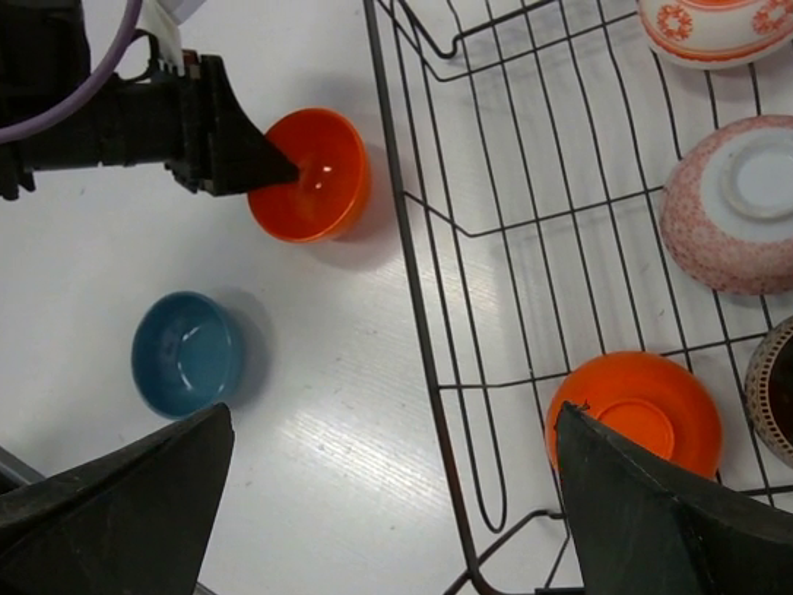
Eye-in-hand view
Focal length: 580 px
Prompt: In this wrist-cam shot, is the orange-and-white bowl located at (713, 35) on the left or the right side of the fingers?
Response: right

Prompt: Where is the pink flowered bowl located at (765, 198) left-right relative to the gripper fingers, and how far? Use mm. A rough figure will do.
Response: right by 208 mm

Prompt: Tell me whether the jaws would still fall short of the pink flowered bowl located at (765, 198) once pushed 100 mm along their axis. Reply YES or NO.
Response: YES

Prompt: Forward distance along the gripper's axis, fingertips to the orange-and-white bowl located at (713, 35)? Use mm. A rough figure will do.
Response: 300 mm

